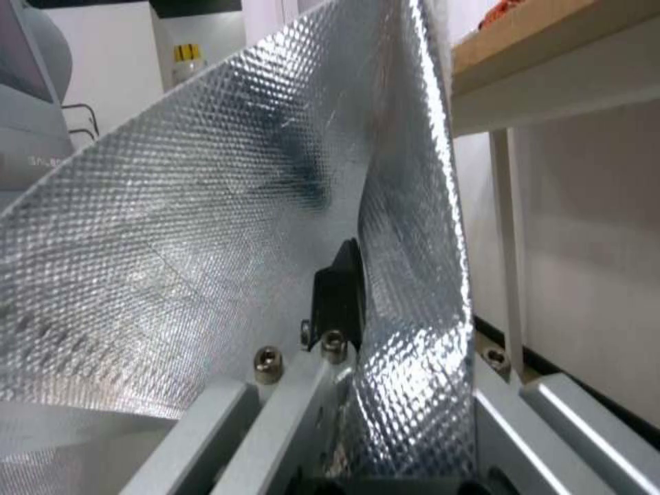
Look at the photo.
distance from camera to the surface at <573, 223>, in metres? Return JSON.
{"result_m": 0.965}
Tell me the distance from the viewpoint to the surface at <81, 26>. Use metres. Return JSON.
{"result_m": 2.929}
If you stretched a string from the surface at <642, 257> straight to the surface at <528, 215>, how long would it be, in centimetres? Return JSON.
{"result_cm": 34.0}
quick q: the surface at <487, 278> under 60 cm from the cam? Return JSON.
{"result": false}
